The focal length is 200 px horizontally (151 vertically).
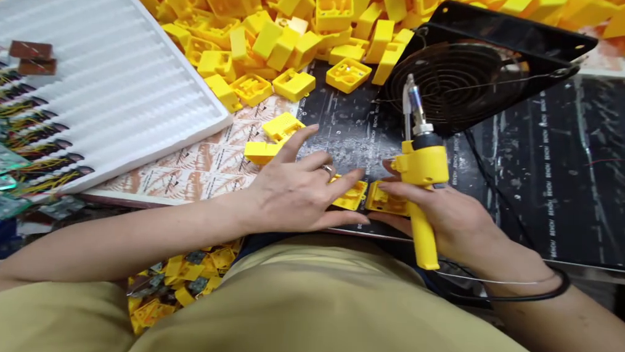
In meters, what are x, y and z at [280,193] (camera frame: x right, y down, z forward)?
(-0.027, 0.020, 0.164)

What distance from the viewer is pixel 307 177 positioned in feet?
0.550

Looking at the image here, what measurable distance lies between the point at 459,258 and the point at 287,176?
17.7 centimetres

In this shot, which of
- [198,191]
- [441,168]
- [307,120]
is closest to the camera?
[441,168]

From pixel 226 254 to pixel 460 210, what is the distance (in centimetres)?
45.8

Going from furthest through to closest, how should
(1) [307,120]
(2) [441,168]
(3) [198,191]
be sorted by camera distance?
1. (1) [307,120]
2. (3) [198,191]
3. (2) [441,168]

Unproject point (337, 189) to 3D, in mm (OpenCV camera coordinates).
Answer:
(21, 16, 177)

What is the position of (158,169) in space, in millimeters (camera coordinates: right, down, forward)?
(-211, -12, 250)

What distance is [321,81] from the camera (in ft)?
0.956

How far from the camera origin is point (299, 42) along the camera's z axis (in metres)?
0.244

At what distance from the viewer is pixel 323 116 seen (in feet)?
0.896

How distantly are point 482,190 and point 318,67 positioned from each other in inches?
12.16

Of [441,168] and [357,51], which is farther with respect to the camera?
[357,51]

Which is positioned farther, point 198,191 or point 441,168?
point 198,191

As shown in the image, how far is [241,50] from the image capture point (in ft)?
0.786

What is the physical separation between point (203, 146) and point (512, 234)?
40.2cm

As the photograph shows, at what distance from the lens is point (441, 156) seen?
15.5 centimetres

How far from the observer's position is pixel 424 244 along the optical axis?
18.6 cm

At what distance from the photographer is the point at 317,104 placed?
279mm

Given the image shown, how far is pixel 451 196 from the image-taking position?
18.5 cm

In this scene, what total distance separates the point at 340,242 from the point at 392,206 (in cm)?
15.0

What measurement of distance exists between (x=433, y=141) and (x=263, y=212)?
152mm
